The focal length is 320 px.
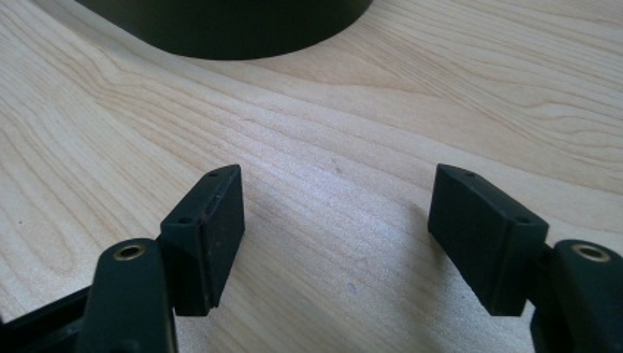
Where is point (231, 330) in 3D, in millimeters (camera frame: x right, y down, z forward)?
(-23, 44, 92)

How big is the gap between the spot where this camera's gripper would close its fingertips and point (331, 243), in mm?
18

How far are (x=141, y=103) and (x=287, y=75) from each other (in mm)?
62

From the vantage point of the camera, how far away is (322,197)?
111 millimetres

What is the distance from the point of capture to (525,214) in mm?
61

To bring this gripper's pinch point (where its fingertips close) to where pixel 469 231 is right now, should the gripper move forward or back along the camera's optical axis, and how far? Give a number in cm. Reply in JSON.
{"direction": "back", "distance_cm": 4.2}

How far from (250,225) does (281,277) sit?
0.066ft

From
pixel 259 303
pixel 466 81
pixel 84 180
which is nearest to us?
pixel 259 303

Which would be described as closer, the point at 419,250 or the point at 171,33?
the point at 419,250

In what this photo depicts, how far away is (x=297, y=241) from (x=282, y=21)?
8.8 centimetres

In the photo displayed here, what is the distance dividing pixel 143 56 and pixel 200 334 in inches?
4.84

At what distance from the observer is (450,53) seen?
5.71 inches

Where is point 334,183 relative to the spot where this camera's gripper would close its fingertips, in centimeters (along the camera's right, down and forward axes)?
(-0.1, -0.4, 0.2)

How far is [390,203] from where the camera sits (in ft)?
0.361

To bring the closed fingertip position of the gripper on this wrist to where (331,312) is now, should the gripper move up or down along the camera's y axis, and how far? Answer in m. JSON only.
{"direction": "down", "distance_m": 0.034}

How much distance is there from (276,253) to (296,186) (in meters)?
0.025

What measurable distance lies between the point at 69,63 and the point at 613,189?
0.225 metres

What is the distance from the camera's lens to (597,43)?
0.147 metres

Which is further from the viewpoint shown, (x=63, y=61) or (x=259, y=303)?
(x=63, y=61)

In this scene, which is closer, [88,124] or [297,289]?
[297,289]

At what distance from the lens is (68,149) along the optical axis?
12.2cm

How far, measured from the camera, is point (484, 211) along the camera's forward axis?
0.216ft

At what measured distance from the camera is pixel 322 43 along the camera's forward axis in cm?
14.9

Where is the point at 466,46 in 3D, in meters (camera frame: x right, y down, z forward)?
(0.072, -0.060, 0.147)

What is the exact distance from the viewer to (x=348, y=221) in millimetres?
107

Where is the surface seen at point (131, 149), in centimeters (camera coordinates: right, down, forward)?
(-6.9, -1.0, 12.2)

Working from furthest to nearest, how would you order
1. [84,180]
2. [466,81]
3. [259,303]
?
[466,81] → [84,180] → [259,303]
